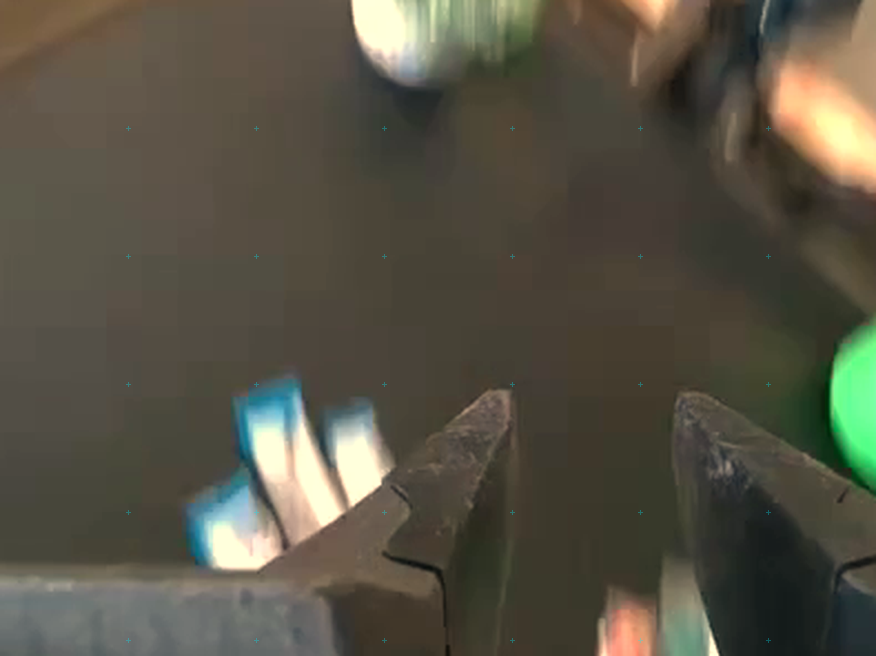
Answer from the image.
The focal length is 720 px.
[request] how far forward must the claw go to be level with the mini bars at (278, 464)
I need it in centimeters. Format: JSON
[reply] {"estimate_cm": 22.8}
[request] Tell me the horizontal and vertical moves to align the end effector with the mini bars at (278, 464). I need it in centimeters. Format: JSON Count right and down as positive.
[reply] {"right_cm": -14.7, "down_cm": 15.1}
